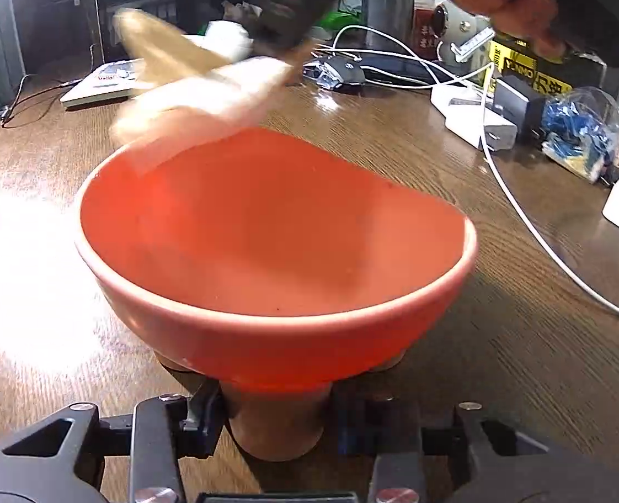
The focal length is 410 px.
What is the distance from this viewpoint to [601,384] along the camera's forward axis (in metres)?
0.160

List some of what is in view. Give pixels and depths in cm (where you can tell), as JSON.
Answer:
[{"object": "bowl", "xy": [276, 257]}, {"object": "table", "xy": [543, 356], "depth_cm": 17.5}]

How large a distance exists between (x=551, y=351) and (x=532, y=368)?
1.9 cm

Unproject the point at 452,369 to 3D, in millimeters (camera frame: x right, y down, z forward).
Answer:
(64, 51, 170)

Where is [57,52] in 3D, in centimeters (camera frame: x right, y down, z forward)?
(-238.6, -199.5, 311.3)

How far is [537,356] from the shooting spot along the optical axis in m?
0.175

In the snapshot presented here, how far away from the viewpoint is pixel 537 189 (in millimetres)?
305

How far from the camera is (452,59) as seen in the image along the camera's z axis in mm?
570

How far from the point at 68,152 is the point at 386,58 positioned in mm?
417

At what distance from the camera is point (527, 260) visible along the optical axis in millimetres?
233

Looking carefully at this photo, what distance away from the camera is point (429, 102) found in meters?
0.457

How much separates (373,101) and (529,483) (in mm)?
445

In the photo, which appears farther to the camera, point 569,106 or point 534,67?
point 534,67

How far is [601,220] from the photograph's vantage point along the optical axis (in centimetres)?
28.0

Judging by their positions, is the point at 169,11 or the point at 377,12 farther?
the point at 169,11

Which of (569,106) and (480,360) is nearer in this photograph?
(480,360)

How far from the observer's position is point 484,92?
406 millimetres

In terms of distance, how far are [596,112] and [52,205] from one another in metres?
0.552
